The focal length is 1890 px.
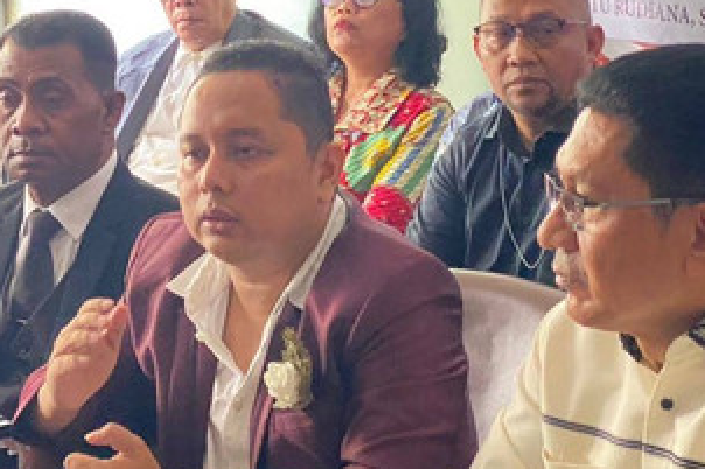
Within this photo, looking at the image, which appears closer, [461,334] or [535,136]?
[461,334]

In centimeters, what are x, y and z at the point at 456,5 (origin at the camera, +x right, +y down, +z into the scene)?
(26, -56, 464)

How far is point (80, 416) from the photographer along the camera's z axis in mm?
2354

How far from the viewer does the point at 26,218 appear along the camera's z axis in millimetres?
2922

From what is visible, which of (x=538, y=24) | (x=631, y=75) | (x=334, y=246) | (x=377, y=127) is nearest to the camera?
(x=631, y=75)

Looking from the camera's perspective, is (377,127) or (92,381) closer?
(92,381)

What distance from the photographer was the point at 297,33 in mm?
5301

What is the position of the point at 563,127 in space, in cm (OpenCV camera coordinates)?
(40, -20, 359)

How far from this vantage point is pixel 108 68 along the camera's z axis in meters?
3.01

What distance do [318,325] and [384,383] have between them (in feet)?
0.36

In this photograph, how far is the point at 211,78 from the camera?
2333mm

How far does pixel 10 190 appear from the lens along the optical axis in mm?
3028

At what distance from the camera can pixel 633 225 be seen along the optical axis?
1822 millimetres

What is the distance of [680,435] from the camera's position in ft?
5.92

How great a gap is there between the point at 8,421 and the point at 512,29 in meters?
1.57

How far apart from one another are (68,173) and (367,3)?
65.3 inches

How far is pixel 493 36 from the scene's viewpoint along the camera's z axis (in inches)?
141

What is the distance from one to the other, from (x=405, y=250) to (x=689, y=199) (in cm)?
51

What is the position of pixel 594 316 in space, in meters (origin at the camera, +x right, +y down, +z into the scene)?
(0.23, 0.08, 1.83)

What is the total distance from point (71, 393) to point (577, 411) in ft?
2.25

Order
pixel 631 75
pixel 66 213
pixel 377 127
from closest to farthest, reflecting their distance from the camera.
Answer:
pixel 631 75 → pixel 66 213 → pixel 377 127

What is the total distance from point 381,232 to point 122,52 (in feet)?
11.3

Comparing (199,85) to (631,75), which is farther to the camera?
(199,85)
